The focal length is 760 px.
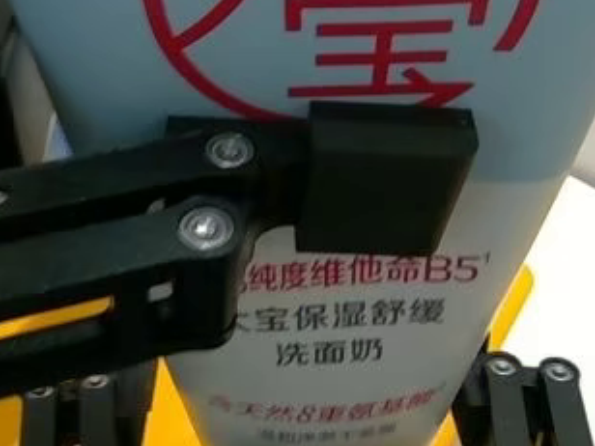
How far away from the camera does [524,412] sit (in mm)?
148

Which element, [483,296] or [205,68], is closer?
[205,68]

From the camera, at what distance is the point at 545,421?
0.147 m

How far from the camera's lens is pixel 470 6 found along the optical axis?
82 mm

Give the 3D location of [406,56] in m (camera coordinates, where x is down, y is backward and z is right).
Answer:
(-0.019, -0.086, 0.012)

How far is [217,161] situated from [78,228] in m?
0.019

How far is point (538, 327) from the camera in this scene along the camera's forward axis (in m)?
0.432

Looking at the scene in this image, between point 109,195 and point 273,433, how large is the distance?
0.224ft

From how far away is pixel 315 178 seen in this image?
0.293 ft

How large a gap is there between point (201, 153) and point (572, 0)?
45mm

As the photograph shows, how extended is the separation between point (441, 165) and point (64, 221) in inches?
1.72

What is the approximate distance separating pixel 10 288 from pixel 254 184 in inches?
1.12

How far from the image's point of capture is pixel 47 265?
0.232 feet

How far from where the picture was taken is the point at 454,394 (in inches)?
5.98

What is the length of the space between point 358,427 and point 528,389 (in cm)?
3.5

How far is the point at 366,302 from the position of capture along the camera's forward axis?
0.393 ft

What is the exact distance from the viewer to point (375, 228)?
0.100 m

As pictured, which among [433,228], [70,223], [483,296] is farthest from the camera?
[483,296]

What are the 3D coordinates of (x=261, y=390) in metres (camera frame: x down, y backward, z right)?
(0.030, -0.136, -0.006)

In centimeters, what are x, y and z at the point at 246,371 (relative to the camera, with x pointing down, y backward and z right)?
(2.6, -13.2, -0.9)

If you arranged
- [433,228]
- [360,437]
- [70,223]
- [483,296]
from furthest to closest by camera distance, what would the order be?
1. [360,437]
2. [483,296]
3. [433,228]
4. [70,223]

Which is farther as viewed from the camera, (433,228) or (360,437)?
(360,437)
